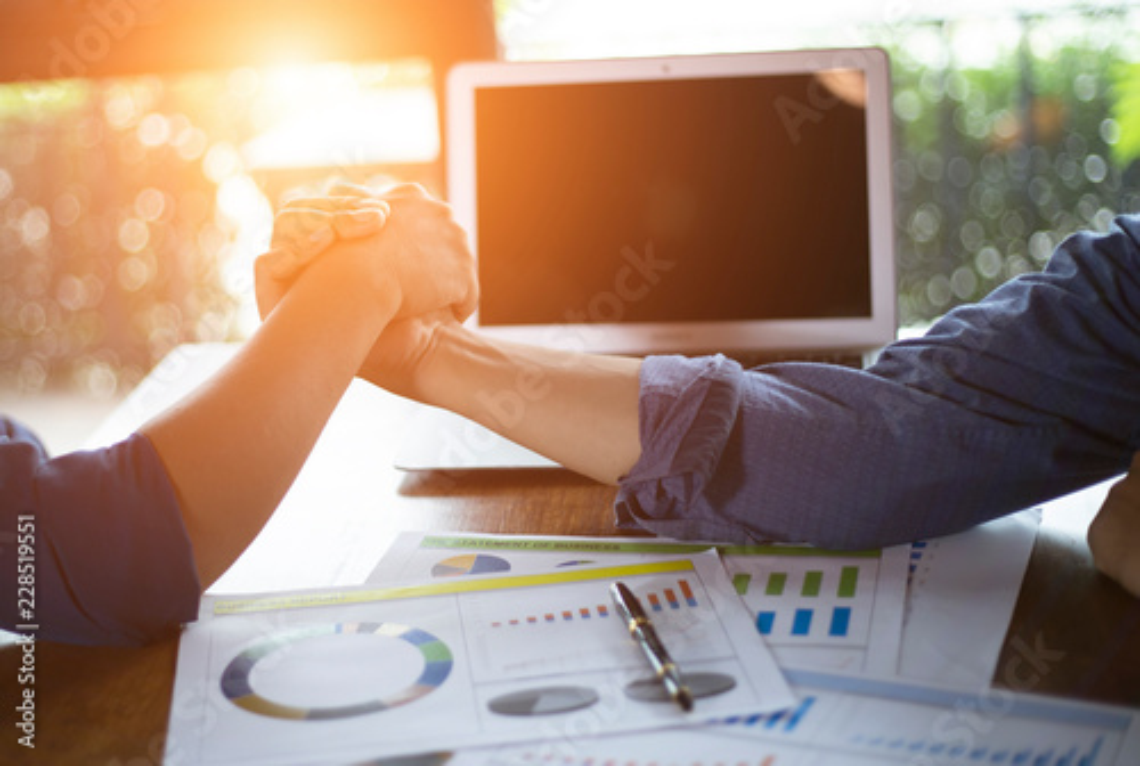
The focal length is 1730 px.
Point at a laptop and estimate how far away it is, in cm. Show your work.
Position in the image: (671, 213)
Endpoints: (475, 254), (890, 167)
Size in the image = sqrt((890 - 475)**2 + (254 - 167)**2) = 424 px
Physical size ~ 33.0 cm
Distance = focal length * physical size / size in the image = 1730 * 33.0 / 424 = 134.6 cm
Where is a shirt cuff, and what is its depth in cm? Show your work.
Position in the image: (680, 445)
Endpoints: (664, 534), (696, 359)
Size in the image = sqrt((696 - 664)**2 + (534 - 359)**2) = 178 px
Physical size ~ 10.0 cm
Distance = focal length * physical size / size in the image = 1730 * 10.0 / 178 = 97.2 cm
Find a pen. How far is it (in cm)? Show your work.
Position in the image: (650, 644)
Endpoints: (614, 584), (689, 710)
Size in the image = sqrt((689 - 614)**2 + (710 - 584)**2) = 147 px
Physical size ~ 7.1 cm
Distance = focal length * physical size / size in the image = 1730 * 7.1 / 147 = 83.6 cm
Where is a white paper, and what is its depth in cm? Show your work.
Position in the image: (755, 573)
Endpoints: (395, 541), (901, 614)
Size in the image = sqrt((901 - 395)**2 + (614 - 541)**2) = 511 px
Physical size ~ 26.5 cm
Distance = focal length * physical size / size in the image = 1730 * 26.5 / 511 = 89.7 cm
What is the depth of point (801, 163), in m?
1.330
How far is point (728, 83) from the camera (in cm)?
134.6
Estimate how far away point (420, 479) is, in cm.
113.1
